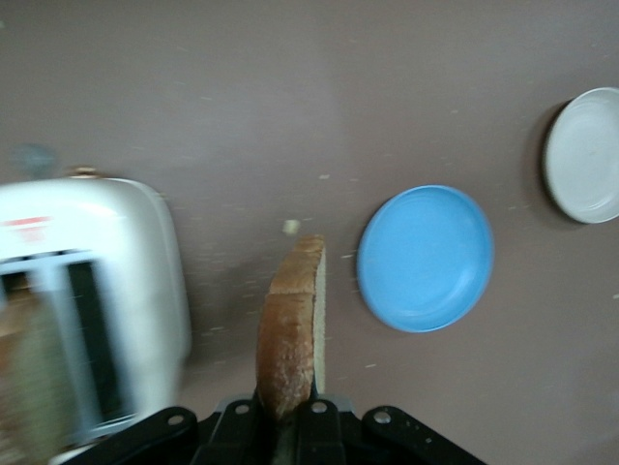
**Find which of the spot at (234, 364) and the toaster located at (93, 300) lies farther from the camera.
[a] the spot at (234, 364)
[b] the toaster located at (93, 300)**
[a]

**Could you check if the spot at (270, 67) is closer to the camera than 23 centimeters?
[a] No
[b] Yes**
[a]

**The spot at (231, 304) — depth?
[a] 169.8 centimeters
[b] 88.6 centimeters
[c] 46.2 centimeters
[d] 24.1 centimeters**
[c]

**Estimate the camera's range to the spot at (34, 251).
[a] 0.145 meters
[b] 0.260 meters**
[b]

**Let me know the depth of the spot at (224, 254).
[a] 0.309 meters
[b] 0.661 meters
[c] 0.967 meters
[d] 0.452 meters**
[d]

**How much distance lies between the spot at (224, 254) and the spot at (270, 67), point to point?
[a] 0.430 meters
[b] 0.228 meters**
[b]

